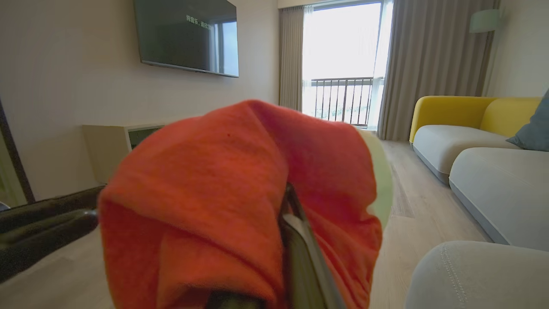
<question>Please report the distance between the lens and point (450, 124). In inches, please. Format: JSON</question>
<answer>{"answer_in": 84.9}</answer>
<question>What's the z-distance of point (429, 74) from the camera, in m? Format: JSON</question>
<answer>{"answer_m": 2.793}</answer>
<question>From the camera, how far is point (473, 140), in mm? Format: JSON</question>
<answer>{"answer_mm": 1363}</answer>
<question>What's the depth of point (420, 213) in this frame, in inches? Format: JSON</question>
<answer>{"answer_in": 46.1}</answer>
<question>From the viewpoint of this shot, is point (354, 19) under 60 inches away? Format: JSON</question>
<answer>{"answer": false}</answer>
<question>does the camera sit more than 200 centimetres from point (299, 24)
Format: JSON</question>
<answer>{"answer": true}</answer>
